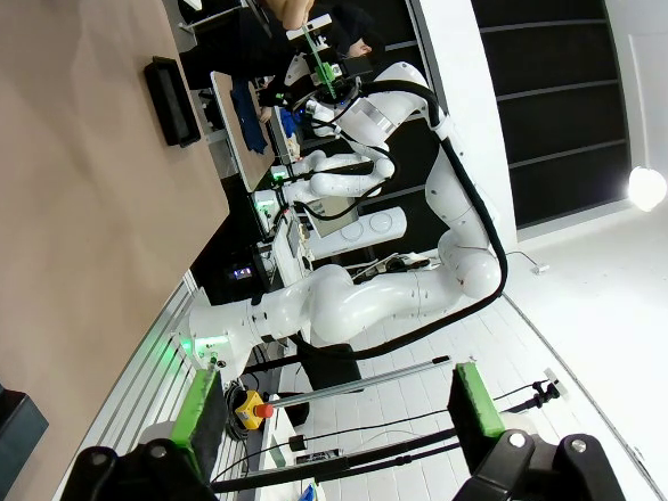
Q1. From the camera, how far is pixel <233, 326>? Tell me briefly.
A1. Seen from the camera, pixel <233, 326> lies at a depth of 0.90 m.

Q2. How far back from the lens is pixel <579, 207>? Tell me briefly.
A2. The depth of pixel <579, 207> is 5.14 m.

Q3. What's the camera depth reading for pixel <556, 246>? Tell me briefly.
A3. The depth of pixel <556, 246> is 4.72 m.

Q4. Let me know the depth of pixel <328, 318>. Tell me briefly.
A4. Pixel <328, 318> is at a depth of 0.84 m.

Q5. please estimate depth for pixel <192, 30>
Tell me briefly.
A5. Pixel <192, 30> lies at roughly 4.39 m from the camera.

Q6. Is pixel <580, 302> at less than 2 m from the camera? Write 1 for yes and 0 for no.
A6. 0

